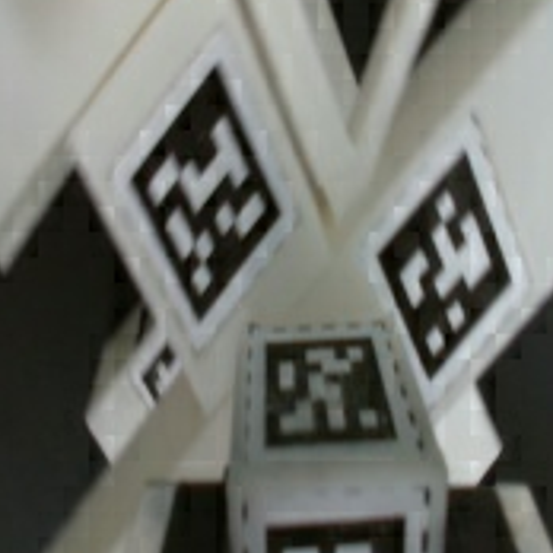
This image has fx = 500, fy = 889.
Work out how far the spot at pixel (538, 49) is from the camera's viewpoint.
0.094m

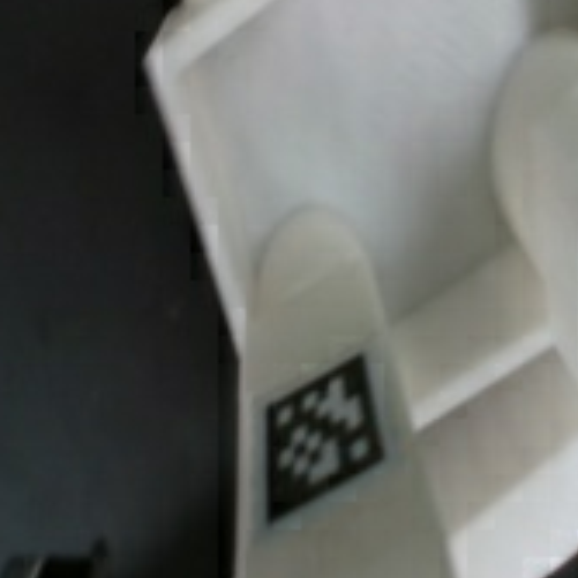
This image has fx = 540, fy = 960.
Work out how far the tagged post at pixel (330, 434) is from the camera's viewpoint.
0.094m

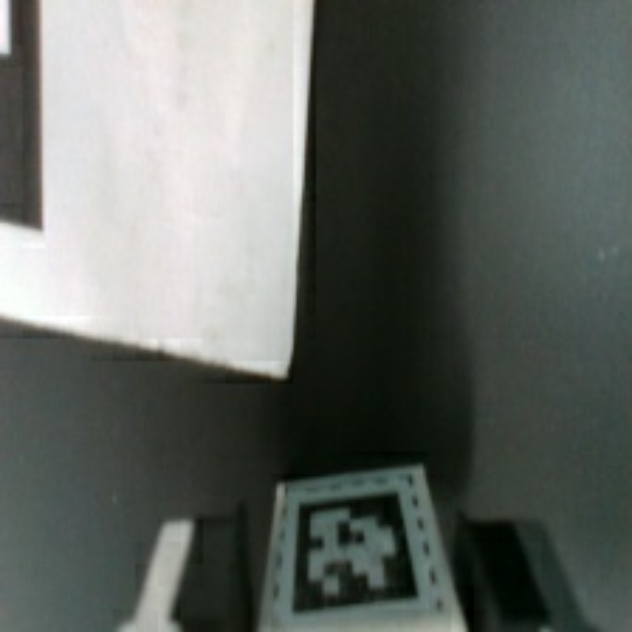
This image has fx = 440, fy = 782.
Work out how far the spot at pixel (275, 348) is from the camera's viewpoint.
0.091m

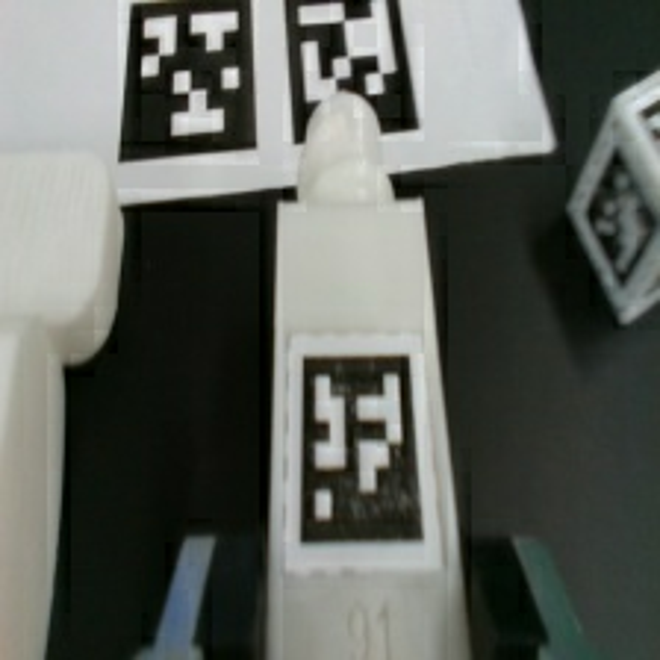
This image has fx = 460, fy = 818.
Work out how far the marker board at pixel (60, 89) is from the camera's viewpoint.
0.176m

